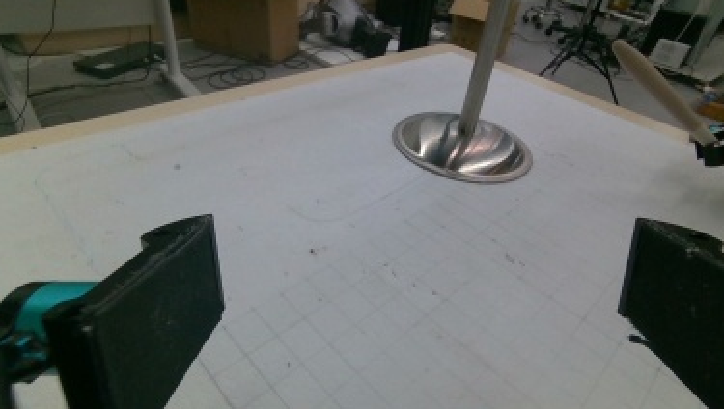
**Ranking pixel (528, 303) and pixel (713, 89) by distance from the camera, which comes out farther?
[A] pixel (528, 303)
[B] pixel (713, 89)**
[B] pixel (713, 89)

**Which has more distance from the camera: pixel (66, 184) or pixel (246, 369)?
[A] pixel (246, 369)
[B] pixel (66, 184)**
[B] pixel (66, 184)

**depth from camera for pixel (321, 340)
[A] 136 millimeters
[B] 242 millimeters
[C] 429 millimeters**
[B] 242 millimeters

